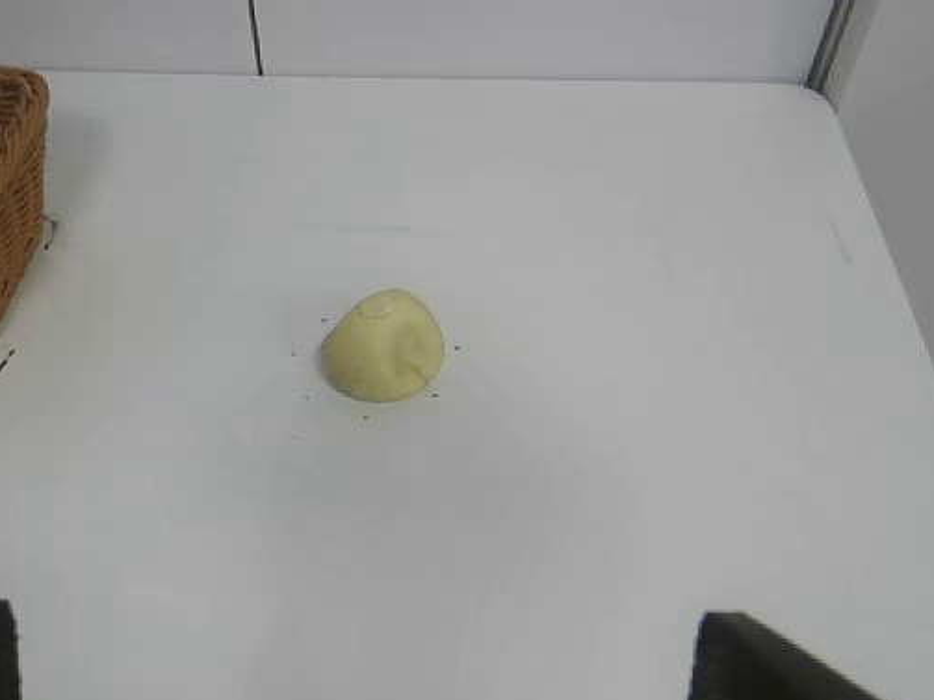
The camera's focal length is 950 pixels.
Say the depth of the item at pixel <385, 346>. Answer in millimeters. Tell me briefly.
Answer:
I'd say 470 millimeters.
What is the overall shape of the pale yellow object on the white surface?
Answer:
Rounded, lumpy dome
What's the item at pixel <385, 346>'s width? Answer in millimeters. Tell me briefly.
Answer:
Best guess: 59 millimeters.
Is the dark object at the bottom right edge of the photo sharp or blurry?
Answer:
Blurry
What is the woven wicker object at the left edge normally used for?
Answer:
Holding or carrying things
